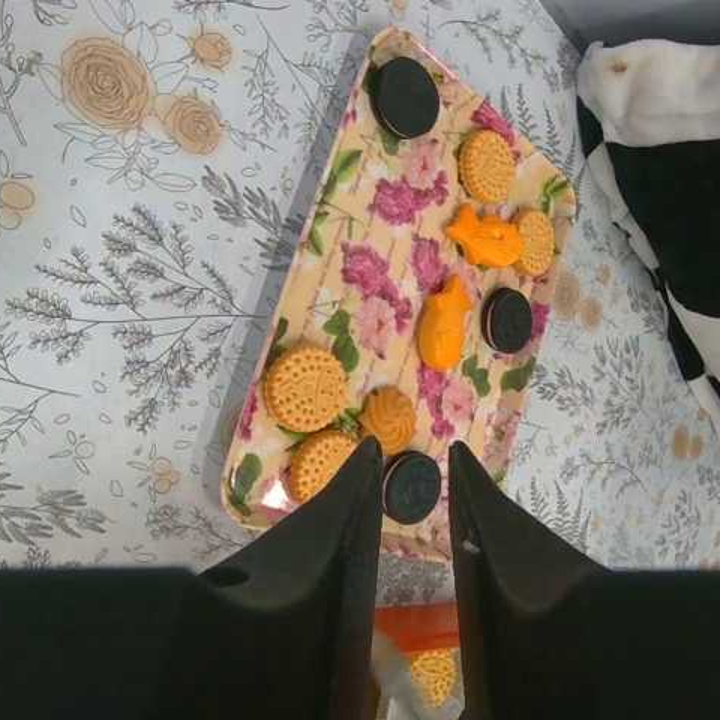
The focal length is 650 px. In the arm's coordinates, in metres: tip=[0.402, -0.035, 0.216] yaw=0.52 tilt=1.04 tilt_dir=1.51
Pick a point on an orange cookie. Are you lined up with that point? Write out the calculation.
Orange cookie: pixel (389, 419)
Spot straight below the gripper: (117, 383)
Offset right in the image ≈ 0.149 m
Offset up in the image ≈ -0.030 m
Image right, in the arm's axes = (cos(yaw), sin(yaw)) = (cos(0.52), sin(0.52)) = (0.868, 0.497)
Image up, in the arm's axes = (-sin(yaw), cos(yaw)) = (-0.497, 0.868)
Move = offset right * image right + offset up * image up = 0.149 * (0.868, 0.497) + (-0.030) * (-0.497, 0.868) = (0.144, 0.048) m
New position = tip + move = (0.402, -0.035) + (0.144, 0.048) = (0.546, 0.013) m
Distance to move = sqrt(0.144^2 + 0.048^2) = 0.152 m
Lined up (within 0.02 m)? 0.152 >= 0.02, so no
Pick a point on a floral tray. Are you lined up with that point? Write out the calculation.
Floral tray: pixel (377, 258)
Spot straight below the gripper: (117, 383)
Offset right in the image ≈ 0.149 m
Offset up in the image ≈ 0.067 m
Image right, in the arm's axes = (cos(yaw), sin(yaw)) = (cos(0.52), sin(0.52)) = (0.868, 0.497)
Image up, in the arm's axes = (-sin(yaw), cos(yaw)) = (-0.497, 0.868)
Move = offset right * image right + offset up * image up = 0.149 * (0.868, 0.497) + 0.067 * (-0.497, 0.868) = (0.096, 0.132) m
New position = tip + move = (0.402, -0.035) + (0.096, 0.132) = (0.498, 0.097) m
Distance to move = sqrt(0.096^2 + 0.132^2) = 0.163 m
Lined up (within 0.02 m)? 0.163 >= 0.02, so no
